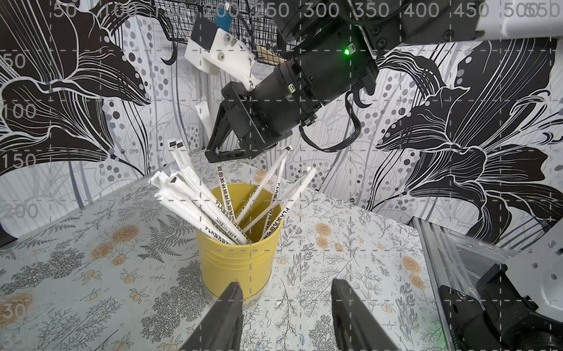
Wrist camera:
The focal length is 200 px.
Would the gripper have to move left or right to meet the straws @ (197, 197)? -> left
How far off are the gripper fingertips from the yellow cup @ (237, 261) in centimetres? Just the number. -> 15.2
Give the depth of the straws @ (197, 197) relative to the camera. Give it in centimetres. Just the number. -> 22.2
